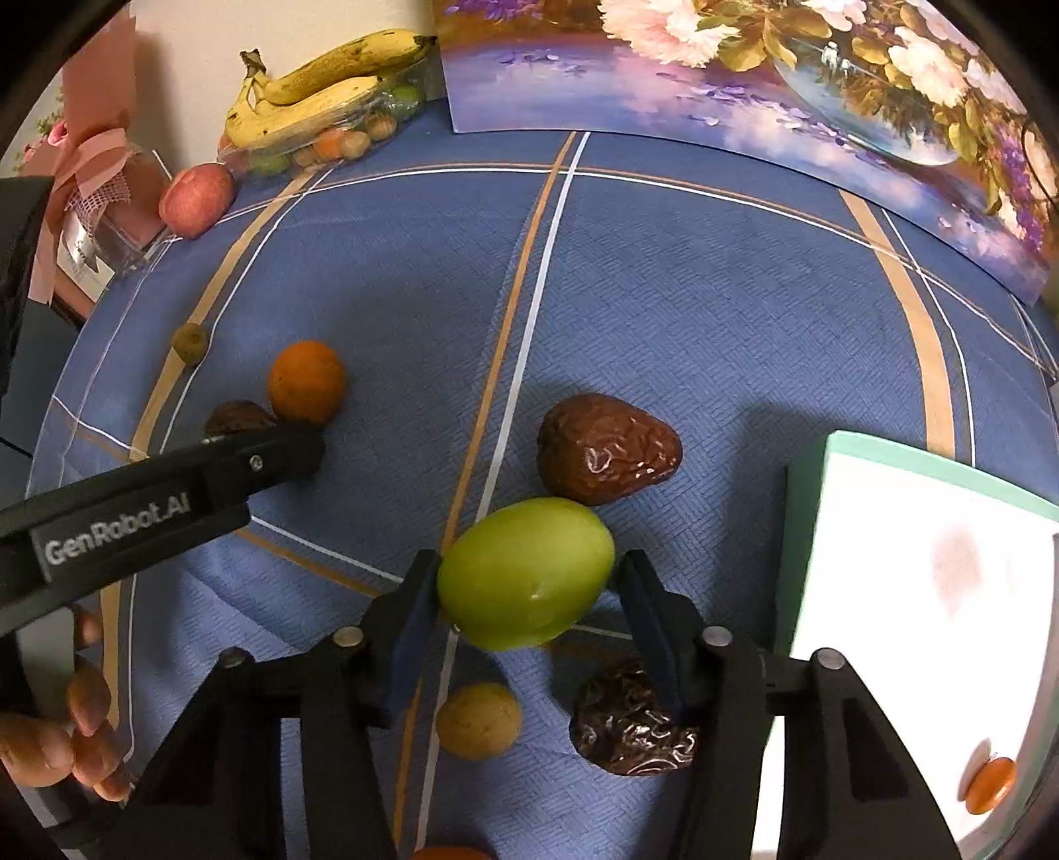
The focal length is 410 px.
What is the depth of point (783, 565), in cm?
11.1
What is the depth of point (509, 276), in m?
0.166
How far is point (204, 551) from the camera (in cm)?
14.2
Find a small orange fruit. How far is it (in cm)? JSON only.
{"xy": [306, 378], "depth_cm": 13.6}
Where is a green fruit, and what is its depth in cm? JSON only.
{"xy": [520, 577], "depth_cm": 9.4}
